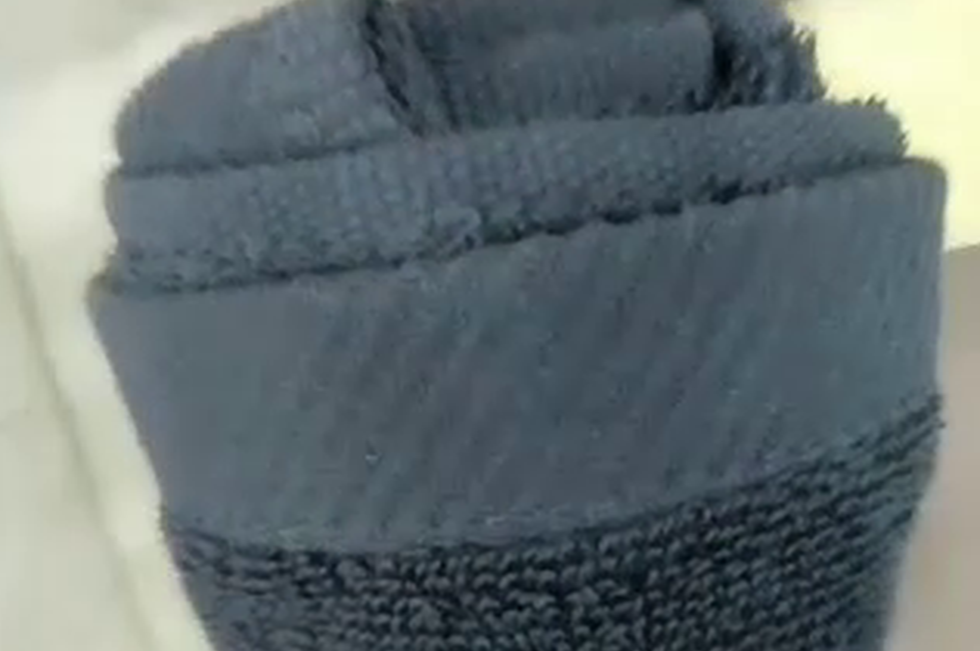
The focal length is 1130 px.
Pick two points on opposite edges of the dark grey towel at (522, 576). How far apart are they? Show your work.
Physical size ≈ 5.6 cm
Endpoints: (184, 576), (897, 576)
Size in pixels = 897 − 184 = 713 px
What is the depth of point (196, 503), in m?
0.080
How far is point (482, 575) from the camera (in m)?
0.076
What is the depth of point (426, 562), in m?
0.076
